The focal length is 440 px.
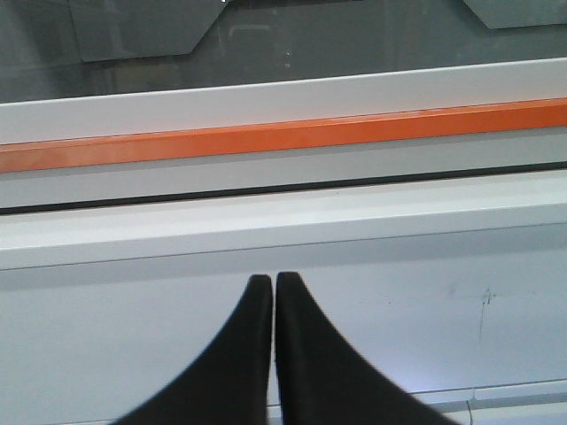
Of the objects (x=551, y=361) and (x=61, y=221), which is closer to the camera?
(x=61, y=221)

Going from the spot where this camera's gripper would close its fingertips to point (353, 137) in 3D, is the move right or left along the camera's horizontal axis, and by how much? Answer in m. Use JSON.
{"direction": "right", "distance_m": 0.075}

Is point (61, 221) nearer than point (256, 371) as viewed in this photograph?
No

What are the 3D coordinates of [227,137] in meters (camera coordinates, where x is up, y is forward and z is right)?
(0.050, 0.402, -0.042)

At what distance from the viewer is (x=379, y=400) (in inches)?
2.47

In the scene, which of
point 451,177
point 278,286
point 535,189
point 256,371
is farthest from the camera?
point 451,177

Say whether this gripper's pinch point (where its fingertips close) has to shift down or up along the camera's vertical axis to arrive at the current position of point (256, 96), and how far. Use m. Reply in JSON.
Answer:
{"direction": "up", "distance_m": 0.119}

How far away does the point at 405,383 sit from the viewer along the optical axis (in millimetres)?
459

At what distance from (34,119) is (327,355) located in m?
0.424

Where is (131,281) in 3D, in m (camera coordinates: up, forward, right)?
(-0.084, 0.410, -0.132)

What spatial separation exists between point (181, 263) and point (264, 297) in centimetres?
32.0

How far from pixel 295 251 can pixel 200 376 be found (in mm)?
338

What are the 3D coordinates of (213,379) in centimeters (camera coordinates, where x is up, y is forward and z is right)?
(-3.0, 7.0, -0.9)

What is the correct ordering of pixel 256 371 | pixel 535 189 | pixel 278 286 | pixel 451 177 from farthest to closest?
1. pixel 451 177
2. pixel 535 189
3. pixel 278 286
4. pixel 256 371

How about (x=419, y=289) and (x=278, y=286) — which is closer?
(x=278, y=286)

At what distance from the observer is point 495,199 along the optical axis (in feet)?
1.281

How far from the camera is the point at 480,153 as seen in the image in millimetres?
430

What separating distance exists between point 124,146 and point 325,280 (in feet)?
0.746

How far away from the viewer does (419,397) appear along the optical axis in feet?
1.521

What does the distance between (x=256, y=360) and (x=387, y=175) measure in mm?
388

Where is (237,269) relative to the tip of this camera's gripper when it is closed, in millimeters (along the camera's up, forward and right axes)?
(-43, 291, -33)

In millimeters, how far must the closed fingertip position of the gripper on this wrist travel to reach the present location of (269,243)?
278

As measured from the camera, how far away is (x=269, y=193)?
0.453m

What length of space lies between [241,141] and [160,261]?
134 millimetres

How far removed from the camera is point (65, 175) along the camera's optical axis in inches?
17.01

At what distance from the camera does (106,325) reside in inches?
16.81

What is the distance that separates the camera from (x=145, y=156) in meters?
0.412
